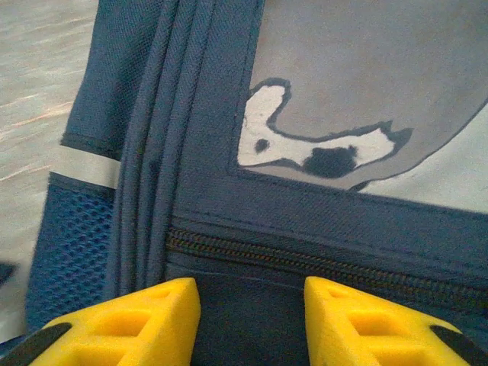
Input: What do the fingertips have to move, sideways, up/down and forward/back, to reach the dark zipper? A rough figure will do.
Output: right: 7 centimeters, then down: 1 centimeter, then forward: 0 centimeters
